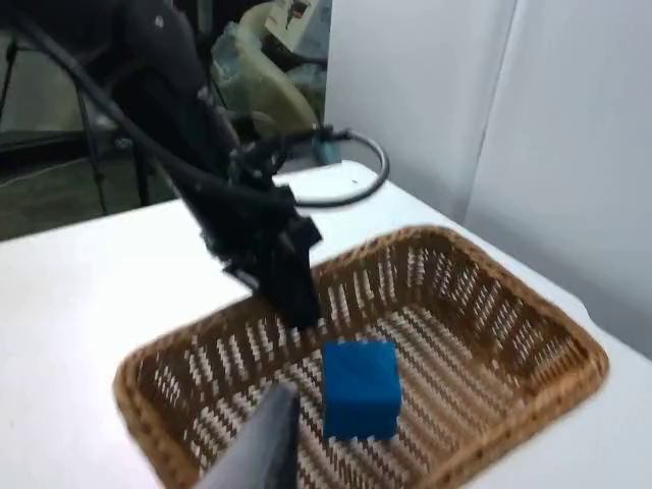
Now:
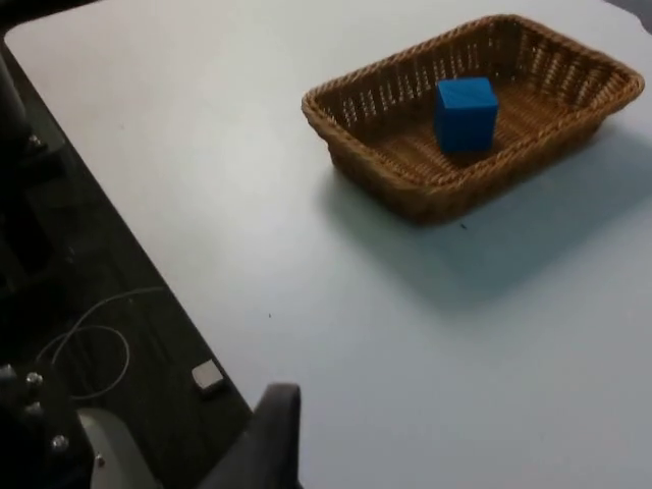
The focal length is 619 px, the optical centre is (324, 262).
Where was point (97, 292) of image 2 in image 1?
out of view
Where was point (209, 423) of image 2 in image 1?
out of view
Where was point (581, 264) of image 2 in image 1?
out of view
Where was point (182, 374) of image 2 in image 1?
out of view
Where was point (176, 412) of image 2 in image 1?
out of view
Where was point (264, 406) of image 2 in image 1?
on the gripper
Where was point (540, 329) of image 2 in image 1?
out of view
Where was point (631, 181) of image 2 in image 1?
out of view
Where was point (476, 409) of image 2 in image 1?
out of view
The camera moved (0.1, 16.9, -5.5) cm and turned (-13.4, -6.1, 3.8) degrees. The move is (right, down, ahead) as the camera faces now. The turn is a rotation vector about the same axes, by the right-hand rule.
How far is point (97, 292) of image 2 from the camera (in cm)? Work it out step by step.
In image 1: out of view, so can't triangulate
Estimated depth ≈ 156.6 cm
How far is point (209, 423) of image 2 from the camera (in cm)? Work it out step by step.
In image 1: out of view, so can't triangulate
Estimated depth ≈ 130.9 cm
